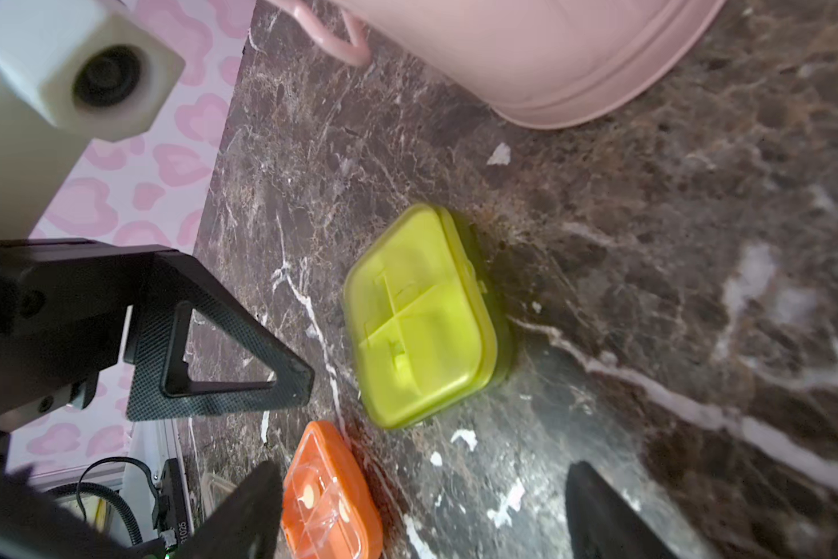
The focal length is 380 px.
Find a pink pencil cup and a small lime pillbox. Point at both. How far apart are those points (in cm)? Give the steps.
Pink pencil cup: at (527, 8), depth ≈ 8.4 cm
Small lime pillbox: at (421, 317), depth ≈ 14.3 cm
Offset across the image ≈ 7.5 cm
Depth offset = 14.3 - 8.4 = 5.9 cm
Straight-line distance = √(offset across the image² + depth offset²) = √(7.5² + 5.9²) = 9.5 cm
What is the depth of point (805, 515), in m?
0.081
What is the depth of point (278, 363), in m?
0.156
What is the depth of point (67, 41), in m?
0.087
